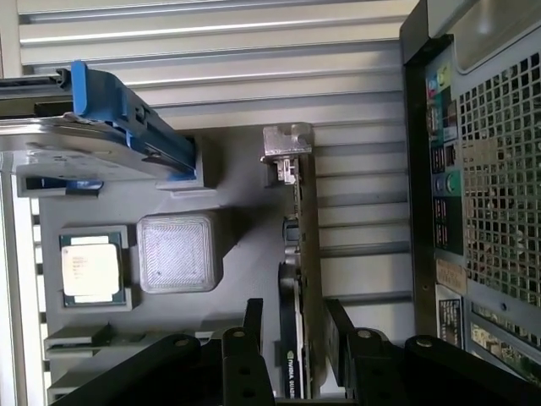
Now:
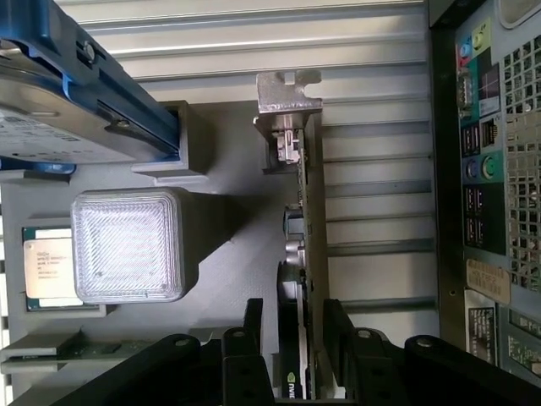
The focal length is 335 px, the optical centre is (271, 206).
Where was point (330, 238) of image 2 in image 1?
[322, 242]
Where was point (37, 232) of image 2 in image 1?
[72, 239]
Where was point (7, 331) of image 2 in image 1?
[45, 325]
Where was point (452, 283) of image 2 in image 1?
[425, 279]
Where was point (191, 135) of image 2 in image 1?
[205, 158]
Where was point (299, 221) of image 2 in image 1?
[296, 230]
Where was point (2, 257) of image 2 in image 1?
[40, 261]
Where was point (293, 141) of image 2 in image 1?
[290, 167]
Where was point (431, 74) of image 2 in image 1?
[405, 104]
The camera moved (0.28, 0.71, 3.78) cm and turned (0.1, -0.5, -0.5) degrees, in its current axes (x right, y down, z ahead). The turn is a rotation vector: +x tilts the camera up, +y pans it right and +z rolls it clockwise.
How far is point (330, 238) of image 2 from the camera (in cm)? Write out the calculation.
Same point in image 1: (322, 242)
Lens distortion: small
With the camera's turn undone = (322, 242) rotated by (-0.1, 0.5, 0.5) degrees = (325, 243)
Disparity in x = 325 - 330 = -5 px, too small to triangulate
Estimated depth ≈ 22.5 cm
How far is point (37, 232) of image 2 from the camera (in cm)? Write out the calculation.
Same point in image 1: (72, 239)
Lens distortion: small
With the camera's turn undone = (72, 239) rotated by (-0.1, 0.5, 0.5) degrees = (76, 238)
Disparity in x = 76 - 37 = 39 px
Pixels from centre = 76 - 271 = -195 px
Depth = (focal length * move right - pixels from centre * move ahead) / disparity = (335 * 0.28 - (-195) * 3.78) / 39 = (93.8 - (-737.1)) / 39 = 830.9 / 39 = 21.3 cm
